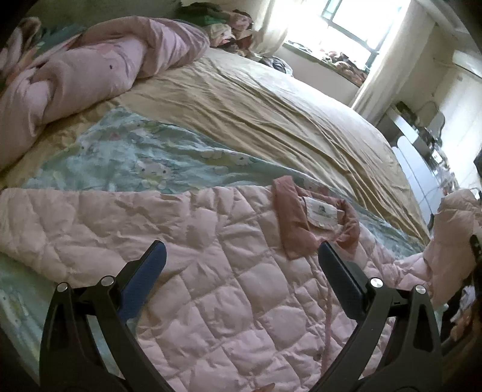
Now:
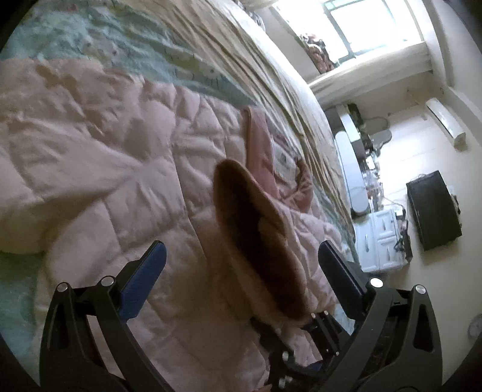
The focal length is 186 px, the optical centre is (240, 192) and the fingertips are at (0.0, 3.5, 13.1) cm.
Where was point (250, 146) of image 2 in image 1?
[280, 214]
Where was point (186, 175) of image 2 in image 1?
[229, 252]
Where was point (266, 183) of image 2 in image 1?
[301, 240]
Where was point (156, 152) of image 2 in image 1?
[206, 243]
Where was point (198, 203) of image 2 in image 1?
[241, 267]
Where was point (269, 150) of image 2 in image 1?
[300, 211]
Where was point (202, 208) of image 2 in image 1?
[245, 270]
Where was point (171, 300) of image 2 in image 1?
[221, 325]
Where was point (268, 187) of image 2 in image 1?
[304, 242]
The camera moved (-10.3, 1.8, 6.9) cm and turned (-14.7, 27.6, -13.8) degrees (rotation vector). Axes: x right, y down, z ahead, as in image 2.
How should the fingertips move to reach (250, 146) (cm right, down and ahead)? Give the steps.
In image 1: (280, 214)
Lens distortion: small
With the camera's turn undone = (280, 214) rotated by (14.7, -27.6, 13.8) degrees = (188, 163)
Disparity in x = 188 - 250 = -62 px
Pixels from centre = 188 - 240 = -52 px
Depth = (focal length · move right - pixels from centre · move ahead) / disparity = (186 · (-10.3) - (-52) · 6.9) / (-62) = (-1915.8 - (-358.8)) / (-62) = -1557 / (-62) = 25.1 cm
Right of the camera ≈ 1.4 cm
Down from the camera ≈ -6.4 cm
From the fingertips = (right, down, depth) - fingertips = (1.4, -6.4, 25.1) - (0.0, 3.5, 13.1) = (1.4, -9.9, 12.0) cm
If I closed now, would that point be between the fingertips? no
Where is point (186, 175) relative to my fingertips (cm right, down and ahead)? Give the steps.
In image 1: (229, 252)
Lens distortion: small
With the camera's turn undone = (229, 252) rotated by (14.7, -27.6, 13.8) degrees = (121, 191)
Disparity in x = 121 - 186 = -65 px
Pixels from centre = 121 - 240 = -119 px
Depth = (focal length · move right - pixels from centre · move ahead) / disparity = (186 · (-10.3) - (-119) · 6.9) / (-65) = (-1915.8 - (-821.1)) / (-65) = -1094.7 / (-65) = 16.8 cm
Right of the camera ≈ -5.1 cm
Down from the camera ≈ -1.6 cm
From the fingertips = (right, down, depth) - fingertips = (-5.1, -1.6, 16.8) - (0.0, 3.5, 13.1) = (-5.1, -5.1, 3.7) cm
If I closed now, would that point be between the fingertips? no
